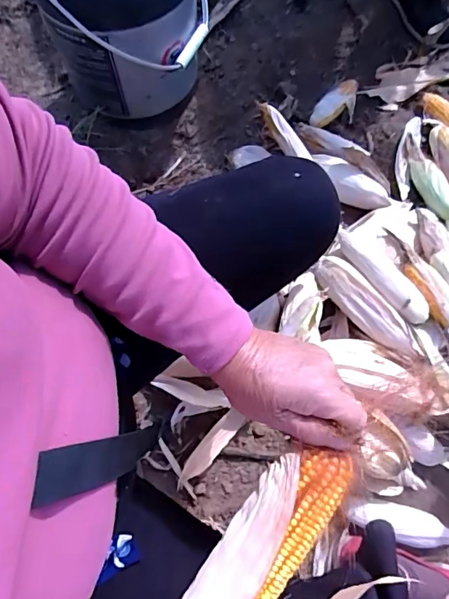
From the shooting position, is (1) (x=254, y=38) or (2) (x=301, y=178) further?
(1) (x=254, y=38)

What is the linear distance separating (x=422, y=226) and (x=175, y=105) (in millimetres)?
560

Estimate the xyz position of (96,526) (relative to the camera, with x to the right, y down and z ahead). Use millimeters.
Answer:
(-90, 160, 321)

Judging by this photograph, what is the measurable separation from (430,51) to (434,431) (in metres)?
0.895

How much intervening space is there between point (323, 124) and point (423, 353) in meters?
0.558

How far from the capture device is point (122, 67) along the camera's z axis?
2.689ft

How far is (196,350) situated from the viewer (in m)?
0.342

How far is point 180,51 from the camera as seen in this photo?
34.25 inches

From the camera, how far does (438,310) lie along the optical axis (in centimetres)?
80.0

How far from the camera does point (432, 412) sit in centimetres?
74.1

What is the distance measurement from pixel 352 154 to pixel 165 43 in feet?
1.366

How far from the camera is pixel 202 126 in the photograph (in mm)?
1039

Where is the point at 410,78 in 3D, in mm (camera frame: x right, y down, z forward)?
(444, -527, 1096)

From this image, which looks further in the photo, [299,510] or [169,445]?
[169,445]

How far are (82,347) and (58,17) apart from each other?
0.670 m

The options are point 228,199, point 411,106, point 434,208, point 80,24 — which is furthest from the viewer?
point 411,106

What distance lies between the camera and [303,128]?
1.026 metres

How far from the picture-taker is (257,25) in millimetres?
1160

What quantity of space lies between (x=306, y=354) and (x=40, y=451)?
0.629 feet

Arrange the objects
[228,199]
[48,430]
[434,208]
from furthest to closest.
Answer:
[434,208]
[228,199]
[48,430]

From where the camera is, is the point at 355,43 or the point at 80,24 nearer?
the point at 80,24

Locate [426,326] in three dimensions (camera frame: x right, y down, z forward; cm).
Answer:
(35.7, 4.8, 81.3)

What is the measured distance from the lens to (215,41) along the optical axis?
3.687 feet
